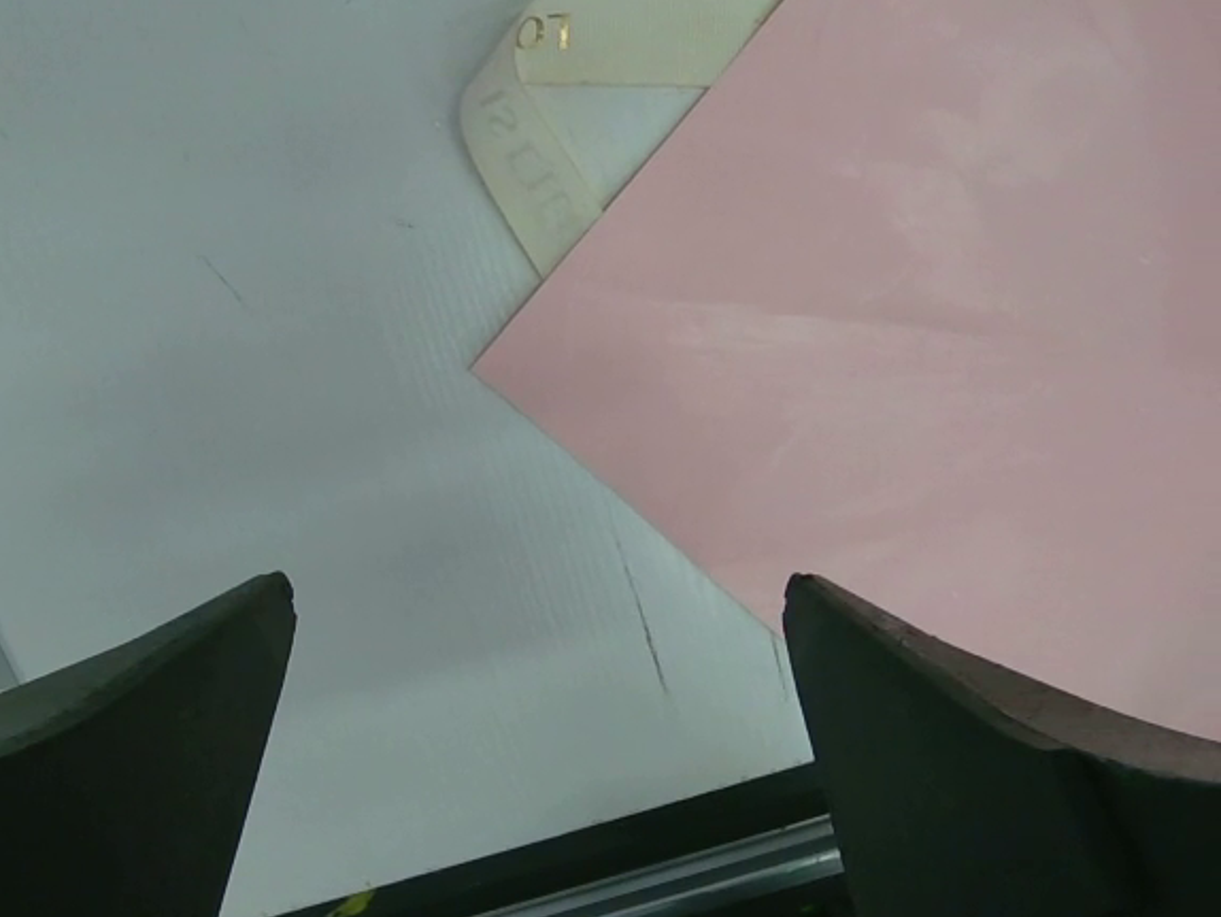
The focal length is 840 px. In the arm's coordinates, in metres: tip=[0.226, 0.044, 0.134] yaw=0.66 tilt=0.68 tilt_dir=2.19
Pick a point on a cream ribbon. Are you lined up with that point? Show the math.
Cream ribbon: pixel (579, 37)
Spot straight below the gripper: (531, 476)
Gap right in the image ≈ 0.013 m
Gap up in the image ≈ 0.125 m
Image right, in the arm's axes = (cos(yaw), sin(yaw)) = (cos(0.66), sin(0.66)) = (0.790, 0.613)
Image up, in the arm's axes = (-sin(yaw), cos(yaw)) = (-0.613, 0.790)
Move = gap right * image right + gap up * image up = 0.013 * (0.790, 0.613) + 0.125 * (-0.613, 0.790) = (-0.066, 0.107) m
New position = tip + move = (0.226, 0.044) + (-0.066, 0.107) = (0.160, 0.151) m
Distance to move = sqrt((-0.066)^2 + 0.107^2) = 0.126 m
Lined up (within 0.02 m)? 0.126 >= 0.02, so no
